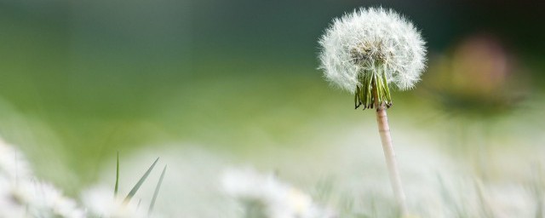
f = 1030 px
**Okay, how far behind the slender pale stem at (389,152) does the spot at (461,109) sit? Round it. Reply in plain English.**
Taking the slender pale stem at (389,152) as the reference, the spot at (461,109) is farther away by 21 centimetres.

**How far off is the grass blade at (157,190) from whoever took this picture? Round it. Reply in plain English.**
Along the camera's viewing axis, the grass blade at (157,190) is 38 centimetres out.

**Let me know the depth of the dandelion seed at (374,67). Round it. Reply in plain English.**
The distance from the camera to the dandelion seed at (374,67) is 44 centimetres.

